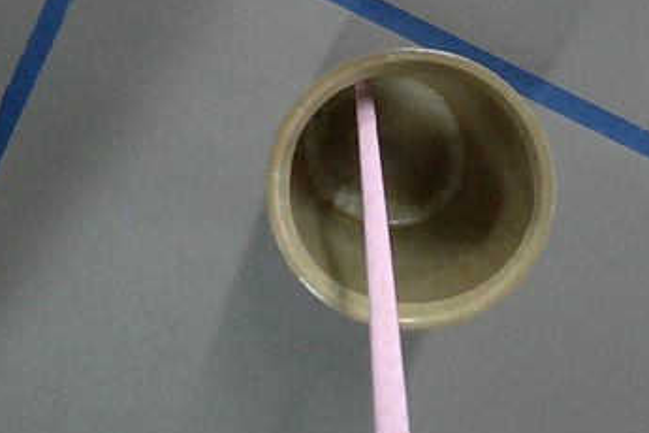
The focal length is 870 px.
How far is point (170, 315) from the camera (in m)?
0.38
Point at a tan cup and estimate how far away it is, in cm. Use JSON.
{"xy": [467, 164], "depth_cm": 34.3}
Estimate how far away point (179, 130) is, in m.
0.38
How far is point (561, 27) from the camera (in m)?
0.37
